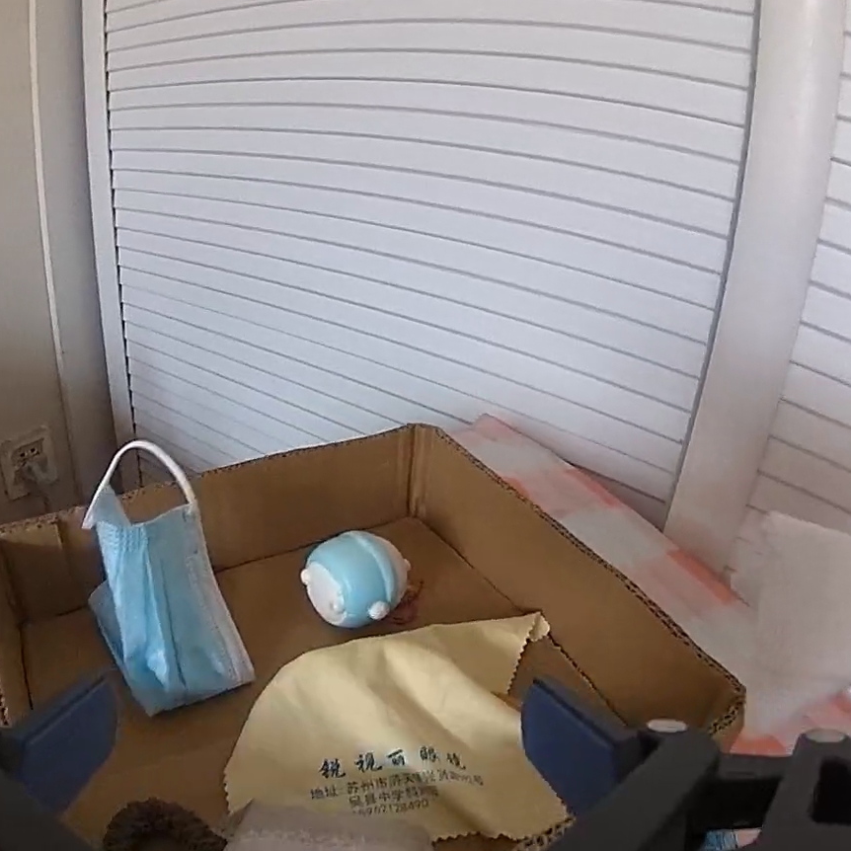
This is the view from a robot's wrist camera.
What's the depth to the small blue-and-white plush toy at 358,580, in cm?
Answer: About 34 cm from the camera.
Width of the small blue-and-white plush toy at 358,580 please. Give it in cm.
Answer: Somewhere near 5 cm.
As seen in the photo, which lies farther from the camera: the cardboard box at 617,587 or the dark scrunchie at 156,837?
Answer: The cardboard box is further.
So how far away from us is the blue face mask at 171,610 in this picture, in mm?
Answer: About 297 mm.
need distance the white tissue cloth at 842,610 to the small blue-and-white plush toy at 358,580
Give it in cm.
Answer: Estimated: 23 cm.
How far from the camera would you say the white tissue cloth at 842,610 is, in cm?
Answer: 14 cm.
